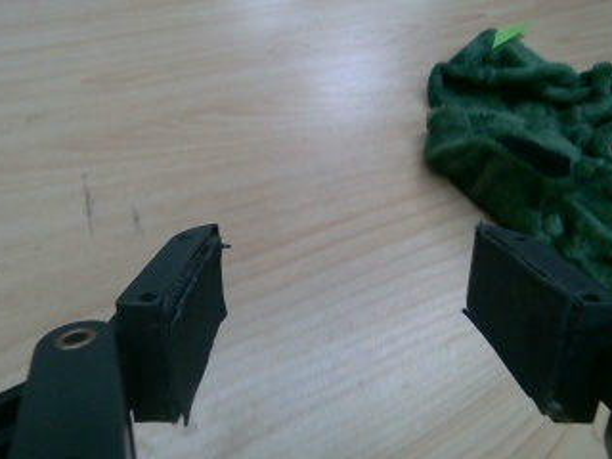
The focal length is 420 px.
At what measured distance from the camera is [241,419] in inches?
6.21

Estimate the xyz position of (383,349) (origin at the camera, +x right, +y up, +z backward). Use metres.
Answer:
(0.033, -0.052, -0.179)

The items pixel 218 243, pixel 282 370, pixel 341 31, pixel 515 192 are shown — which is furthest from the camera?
pixel 341 31

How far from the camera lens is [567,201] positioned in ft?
0.688

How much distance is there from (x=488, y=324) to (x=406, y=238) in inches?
4.87

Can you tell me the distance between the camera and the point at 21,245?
0.190 m

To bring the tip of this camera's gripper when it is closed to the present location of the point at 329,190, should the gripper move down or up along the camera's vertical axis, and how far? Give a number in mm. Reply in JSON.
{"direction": "up", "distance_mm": 29}

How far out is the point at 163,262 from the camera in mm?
82

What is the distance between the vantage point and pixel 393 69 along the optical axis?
298 mm

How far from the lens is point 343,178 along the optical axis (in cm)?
23.3

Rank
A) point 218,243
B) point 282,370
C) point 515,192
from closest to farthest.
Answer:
point 218,243 → point 282,370 → point 515,192

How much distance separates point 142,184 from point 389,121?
0.154m

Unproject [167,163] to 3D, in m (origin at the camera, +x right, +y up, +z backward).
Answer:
(-0.076, 0.036, -0.227)

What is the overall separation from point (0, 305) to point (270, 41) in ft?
0.783

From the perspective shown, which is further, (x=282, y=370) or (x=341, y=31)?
(x=341, y=31)

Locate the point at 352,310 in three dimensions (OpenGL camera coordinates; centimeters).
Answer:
(2.1, -3.7, -18.8)

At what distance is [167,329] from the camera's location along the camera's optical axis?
69mm

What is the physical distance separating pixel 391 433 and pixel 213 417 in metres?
0.069

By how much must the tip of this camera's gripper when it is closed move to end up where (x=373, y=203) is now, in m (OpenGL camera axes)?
(0.028, 0.021, -0.111)

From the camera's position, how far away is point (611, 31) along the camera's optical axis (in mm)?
363

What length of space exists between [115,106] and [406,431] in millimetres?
235

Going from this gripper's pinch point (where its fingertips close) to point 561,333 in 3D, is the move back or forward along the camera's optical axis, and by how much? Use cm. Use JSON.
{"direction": "back", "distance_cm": 4.3}

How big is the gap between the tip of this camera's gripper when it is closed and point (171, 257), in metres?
0.047

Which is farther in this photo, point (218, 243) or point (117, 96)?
point (117, 96)

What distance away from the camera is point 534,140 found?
204mm

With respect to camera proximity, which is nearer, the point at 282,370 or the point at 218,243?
the point at 218,243

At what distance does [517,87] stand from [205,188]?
0.711 ft
